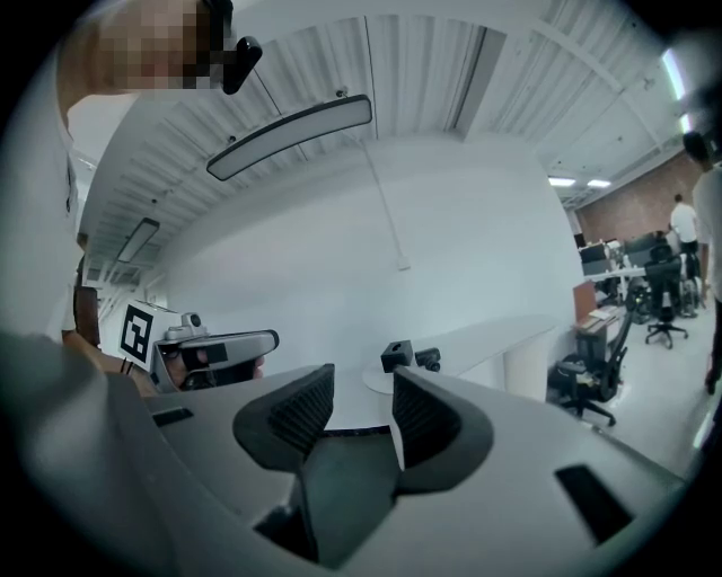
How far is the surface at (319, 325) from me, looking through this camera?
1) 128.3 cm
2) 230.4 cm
1)
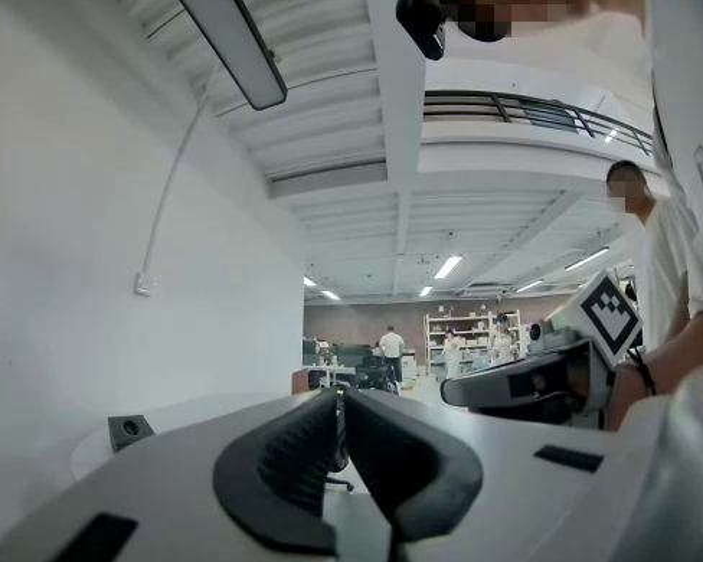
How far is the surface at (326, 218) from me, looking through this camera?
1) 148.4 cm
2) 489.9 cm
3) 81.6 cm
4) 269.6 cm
4)
